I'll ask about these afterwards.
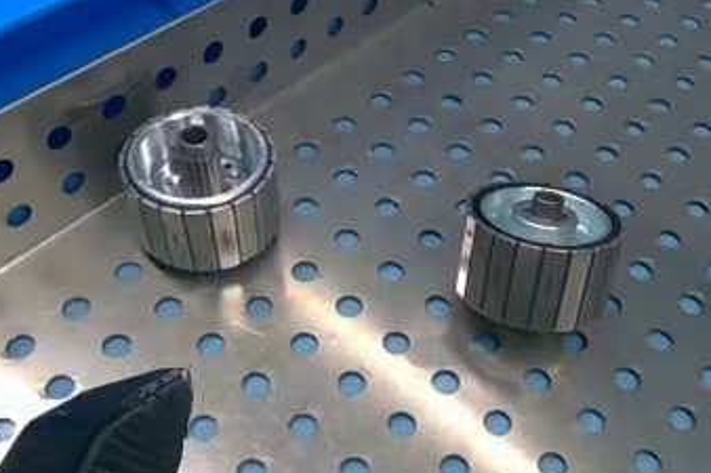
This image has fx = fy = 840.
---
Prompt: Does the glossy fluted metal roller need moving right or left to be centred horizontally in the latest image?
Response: Right

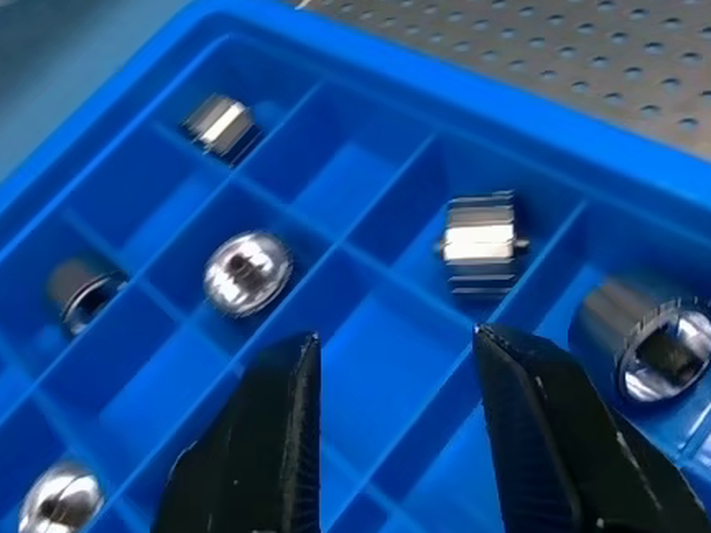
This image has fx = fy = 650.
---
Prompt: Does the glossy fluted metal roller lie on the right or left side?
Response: Right

